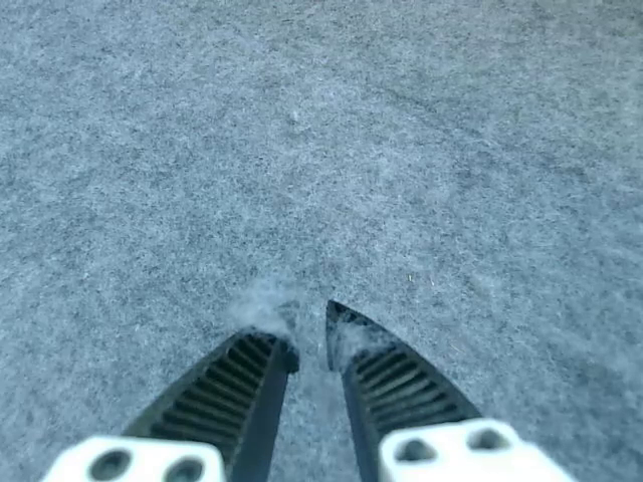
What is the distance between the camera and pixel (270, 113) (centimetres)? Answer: 21.3 centimetres
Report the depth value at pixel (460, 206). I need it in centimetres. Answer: 18.2 centimetres
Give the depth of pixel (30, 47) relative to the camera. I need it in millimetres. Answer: 252 millimetres
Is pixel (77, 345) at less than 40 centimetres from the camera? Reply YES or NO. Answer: YES
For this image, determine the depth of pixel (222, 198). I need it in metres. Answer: 0.197 metres
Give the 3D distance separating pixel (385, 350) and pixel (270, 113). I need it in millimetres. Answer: 141 millimetres
